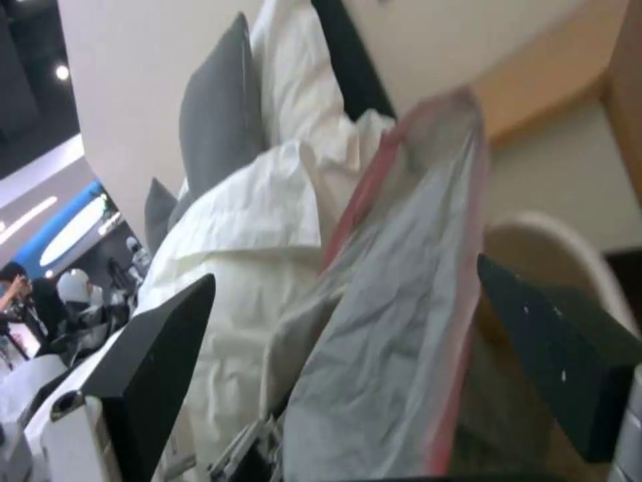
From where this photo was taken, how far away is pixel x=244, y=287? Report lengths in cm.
51.9
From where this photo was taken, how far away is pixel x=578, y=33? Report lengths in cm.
45.9
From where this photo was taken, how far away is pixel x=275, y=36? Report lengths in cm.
78.9
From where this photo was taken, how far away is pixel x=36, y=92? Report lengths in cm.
411.7
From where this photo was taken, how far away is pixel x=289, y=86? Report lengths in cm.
78.4
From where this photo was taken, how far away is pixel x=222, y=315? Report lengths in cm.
50.1
